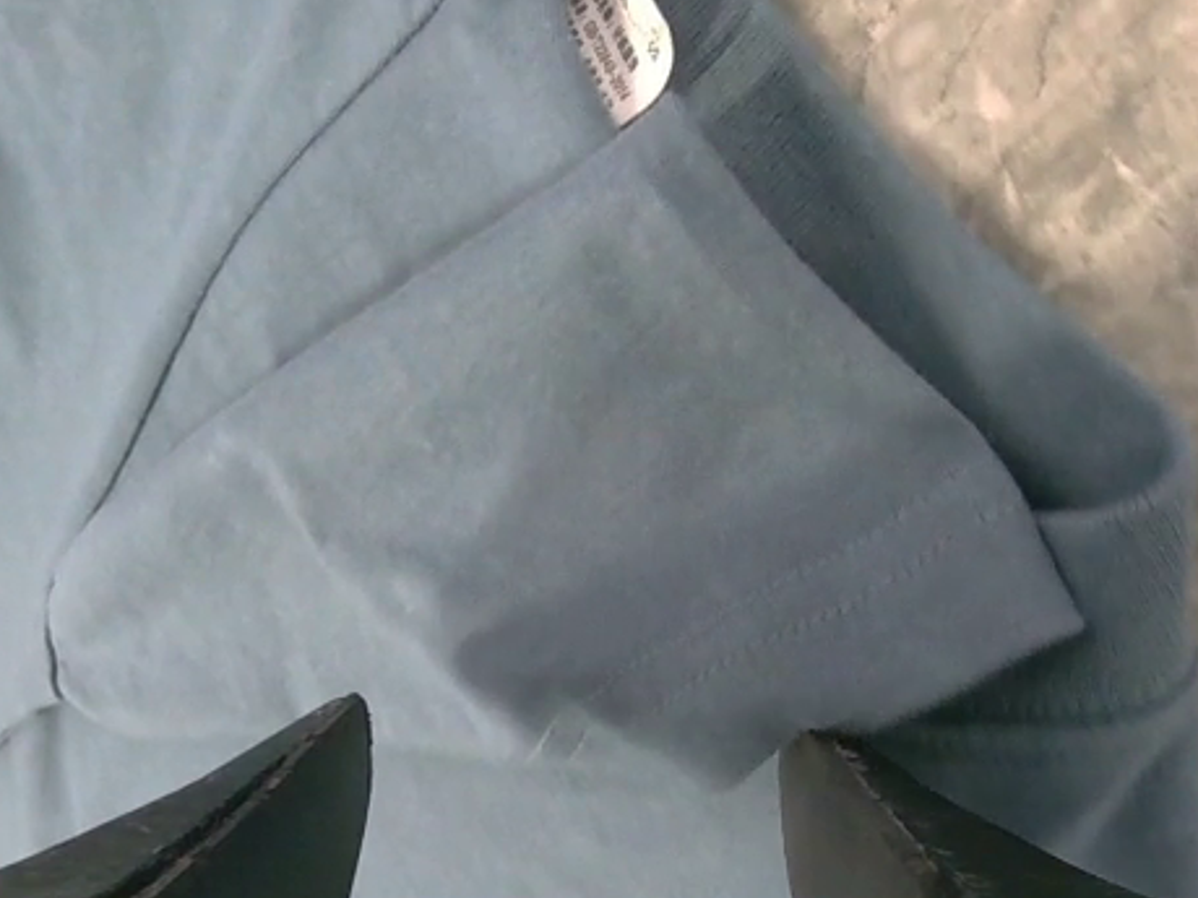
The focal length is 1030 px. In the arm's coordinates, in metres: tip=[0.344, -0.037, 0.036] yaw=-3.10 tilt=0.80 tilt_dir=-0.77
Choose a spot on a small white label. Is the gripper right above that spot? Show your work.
Small white label: pixel (623, 37)
Spot straight below the gripper: (619, 697)
Offset right in the image ≈ -0.005 m
Offset up in the image ≈ 0.093 m
Image right, in the arm's axes = (cos(yaw), sin(yaw)) = (cos(-3.10), sin(-3.10)) = (-0.999, -0.042)
Image up, in the arm's axes = (-sin(yaw), cos(yaw)) = (0.042, -0.999)
Move = offset right · image right + offset up · image up = -0.005 · (-0.999, -0.042) + 0.093 · (0.042, -0.999) = (0.009, -0.093) m
Goal = tip + move = (0.344, -0.037) + (0.009, -0.093) = (0.353, -0.130) m
Distance to move = √(0.009² + (-0.093)²) = 0.093 m
Lined up (within 0.02 m)? 0.093 ≥ 0.02, so no
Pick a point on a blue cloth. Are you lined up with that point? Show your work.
Blue cloth: pixel (287, 363)
Spot straight below the gripper: (619, 697)
Offset right in the image ≈ -0.073 m
Offset up in the image ≈ 0.047 m
Image right, in the arm's axes = (cos(yaw), sin(yaw)) = (cos(-3.10), sin(-3.10)) = (-0.999, -0.042)
Image up, in the arm's axes = (-sin(yaw), cos(yaw)) = (0.042, -0.999)
Move = offset right · image right + offset up · image up = -0.073 · (-0.999, -0.042) + 0.047 · (0.042, -0.999) = (0.075, -0.044) m
Goal = tip + move = (0.344, -0.037) + (0.075, -0.044) = (0.419, -0.081) m
Distance to move = √(0.075² + (-0.044)²) = 0.087 m
Lined up (within 0.02 m)? 0.087 ≥ 0.02, so no
